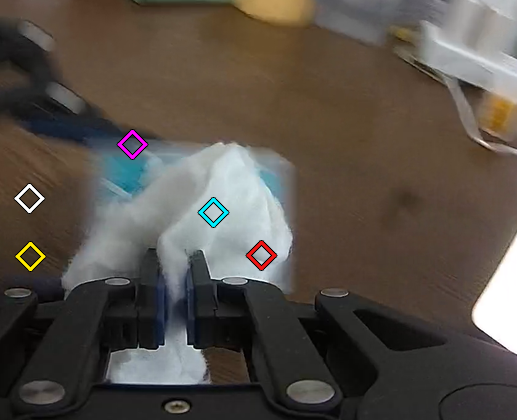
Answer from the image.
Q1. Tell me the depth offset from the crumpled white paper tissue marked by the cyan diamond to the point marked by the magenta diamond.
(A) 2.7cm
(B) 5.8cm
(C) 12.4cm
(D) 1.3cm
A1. A

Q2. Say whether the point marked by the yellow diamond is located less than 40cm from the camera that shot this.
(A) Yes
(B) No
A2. A

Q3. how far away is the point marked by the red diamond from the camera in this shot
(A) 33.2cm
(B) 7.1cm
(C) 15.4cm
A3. C

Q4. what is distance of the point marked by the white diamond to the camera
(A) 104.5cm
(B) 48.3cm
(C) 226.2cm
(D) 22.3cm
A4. D

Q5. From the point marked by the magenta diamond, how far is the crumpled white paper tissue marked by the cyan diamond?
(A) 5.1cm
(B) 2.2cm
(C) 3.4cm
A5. A

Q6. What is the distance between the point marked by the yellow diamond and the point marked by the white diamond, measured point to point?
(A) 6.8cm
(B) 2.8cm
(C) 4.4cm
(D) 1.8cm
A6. C

